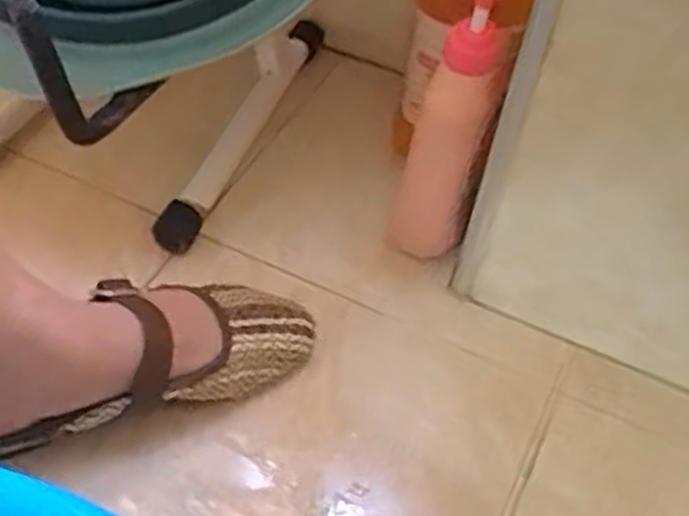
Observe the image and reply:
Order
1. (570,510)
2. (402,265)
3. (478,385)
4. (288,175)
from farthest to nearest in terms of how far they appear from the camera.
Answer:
(288,175) > (402,265) > (478,385) > (570,510)

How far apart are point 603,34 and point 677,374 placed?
0.804ft

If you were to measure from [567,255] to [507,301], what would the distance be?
0.069 m

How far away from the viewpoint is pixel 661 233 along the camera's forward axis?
1.658ft

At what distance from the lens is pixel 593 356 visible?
1.937 ft

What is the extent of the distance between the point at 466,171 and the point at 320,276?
0.136 metres

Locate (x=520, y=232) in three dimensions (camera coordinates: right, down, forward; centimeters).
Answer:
(11.6, -1.7, 54.9)

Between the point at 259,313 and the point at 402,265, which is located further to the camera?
the point at 402,265

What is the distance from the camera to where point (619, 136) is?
18.60 inches

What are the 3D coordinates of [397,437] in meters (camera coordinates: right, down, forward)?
(0.034, 0.118, 0.540)

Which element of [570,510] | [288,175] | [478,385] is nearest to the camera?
[570,510]

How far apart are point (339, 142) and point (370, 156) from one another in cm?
3.4

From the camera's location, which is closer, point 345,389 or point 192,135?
point 345,389

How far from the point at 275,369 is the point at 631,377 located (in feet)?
0.806

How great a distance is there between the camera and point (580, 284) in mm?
558

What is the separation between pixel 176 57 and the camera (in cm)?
55.1

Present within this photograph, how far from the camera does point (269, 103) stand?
0.760m

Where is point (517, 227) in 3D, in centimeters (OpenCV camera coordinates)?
(11.3, -2.0, 54.8)

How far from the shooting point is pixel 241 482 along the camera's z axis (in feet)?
1.667

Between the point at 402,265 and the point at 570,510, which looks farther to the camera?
the point at 402,265

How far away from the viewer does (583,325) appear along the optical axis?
579 millimetres

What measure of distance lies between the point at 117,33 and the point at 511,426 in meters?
0.370

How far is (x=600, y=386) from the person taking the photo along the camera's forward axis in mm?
568
